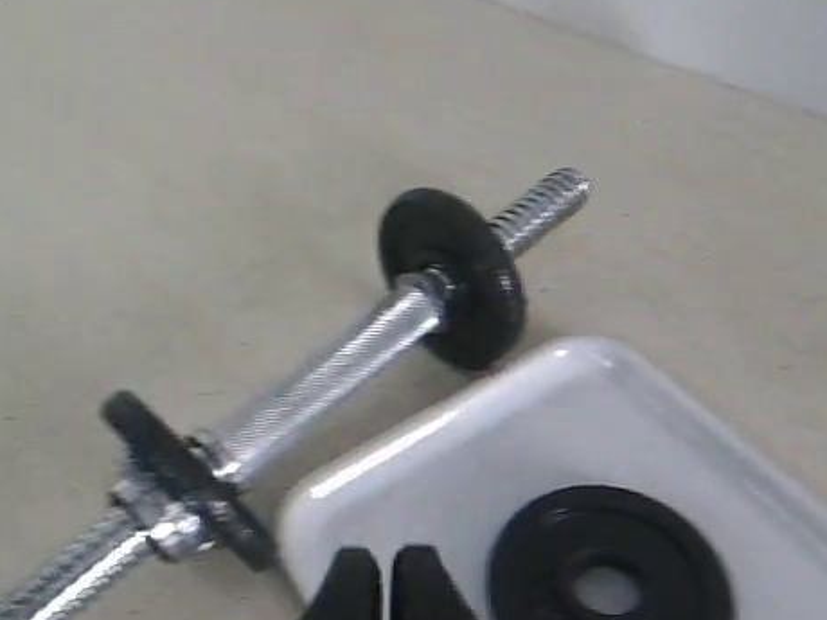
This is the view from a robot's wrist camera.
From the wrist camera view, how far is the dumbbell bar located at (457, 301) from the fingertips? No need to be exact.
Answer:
30 centimeters
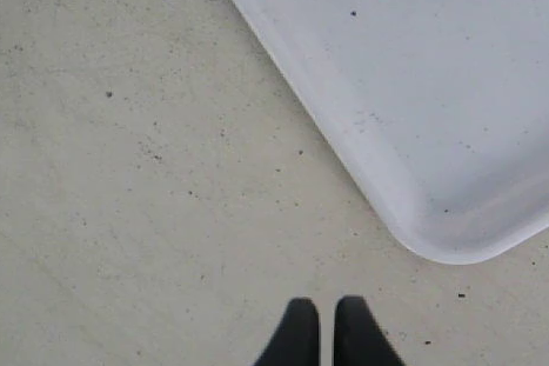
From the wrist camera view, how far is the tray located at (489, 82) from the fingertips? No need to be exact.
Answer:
14 centimeters
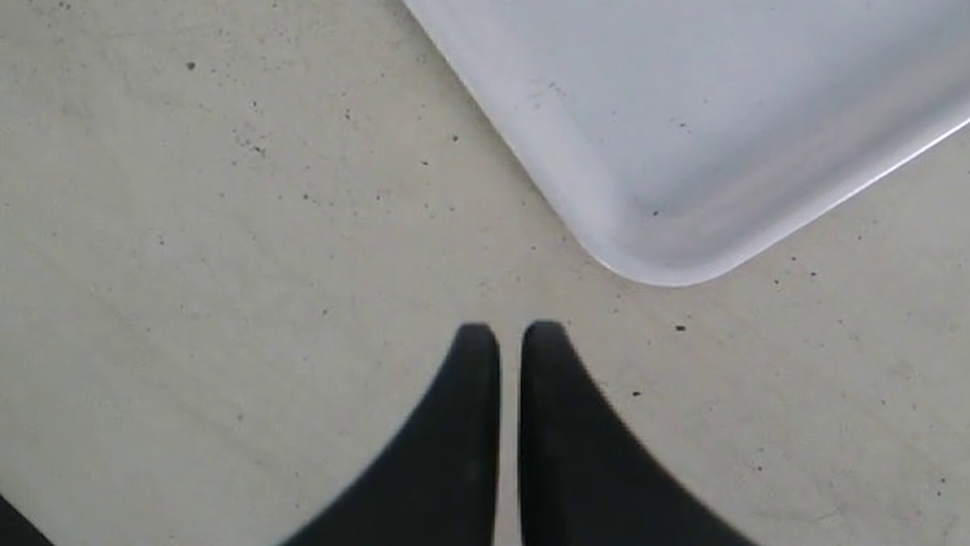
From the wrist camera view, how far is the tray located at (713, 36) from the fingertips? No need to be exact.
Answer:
14 centimeters
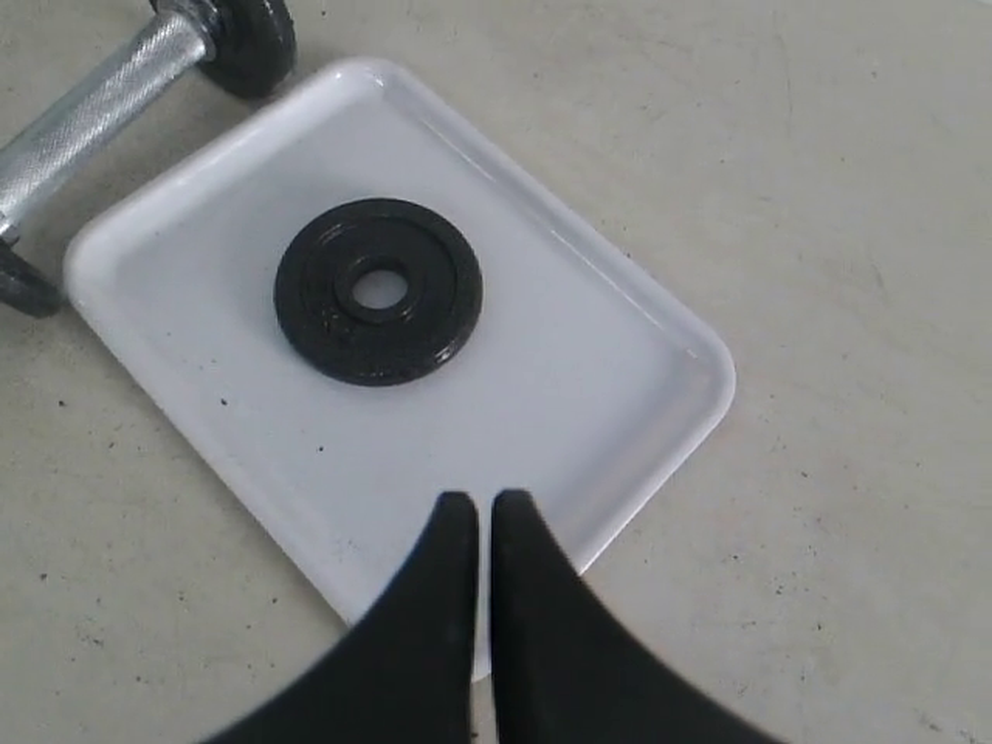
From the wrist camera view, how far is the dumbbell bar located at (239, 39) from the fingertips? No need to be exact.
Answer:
31 centimeters
